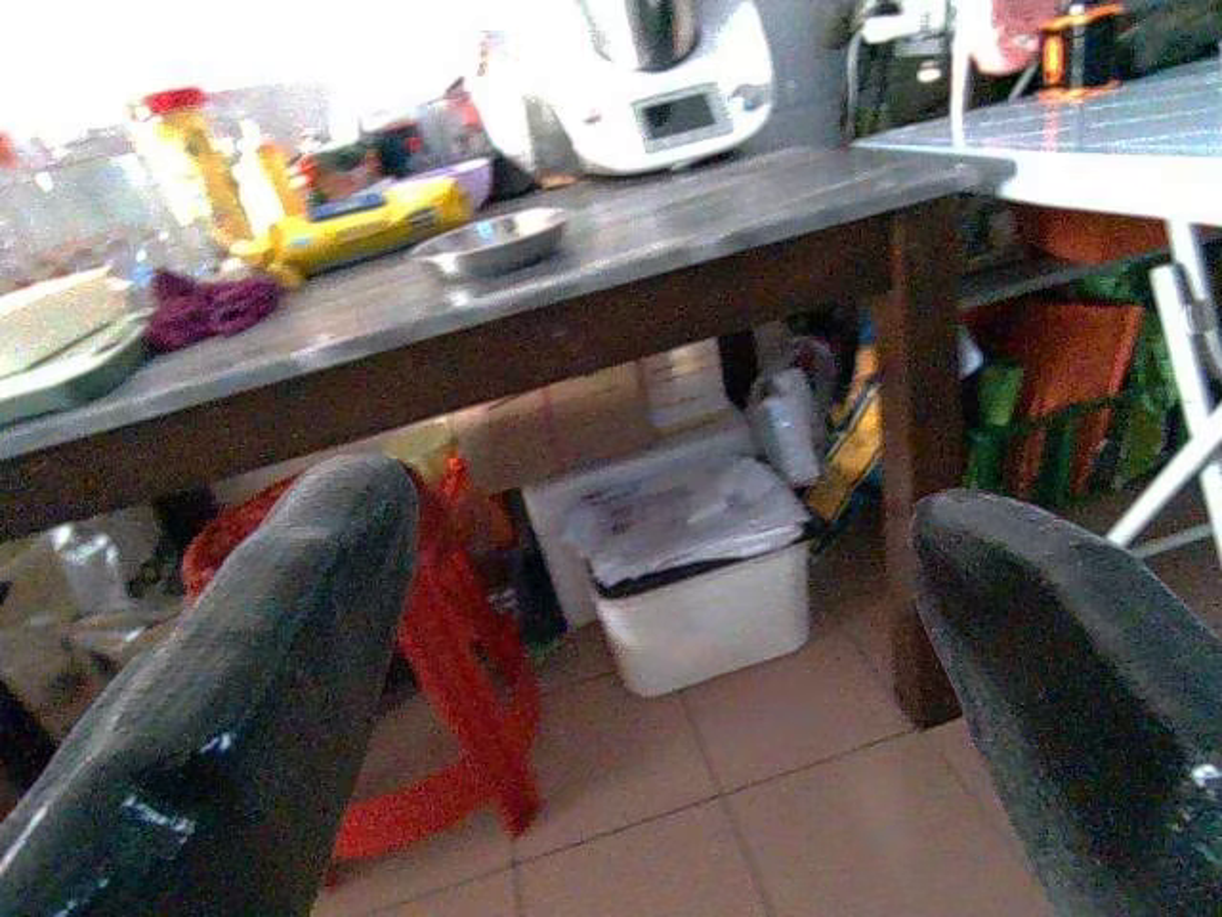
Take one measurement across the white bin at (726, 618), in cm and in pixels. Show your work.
Physical span: about 28.8 cm
Endpoints: (609, 642), (805, 603)
Span in the image = sqrt((805 - 609)^2 + (642 - 603)^2) = 200 px
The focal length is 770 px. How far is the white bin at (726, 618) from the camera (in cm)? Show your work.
Distance = focal length * physical span / span in the image = 770 * 28.8 / 200 = 110.9 cm
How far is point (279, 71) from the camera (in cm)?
109.5
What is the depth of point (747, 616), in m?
1.10
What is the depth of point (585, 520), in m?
1.14
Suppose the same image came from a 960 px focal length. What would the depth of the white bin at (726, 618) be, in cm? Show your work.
Distance = focal length * physical span / span in the image = 960 * 28.8 / 200 = 138.2 cm
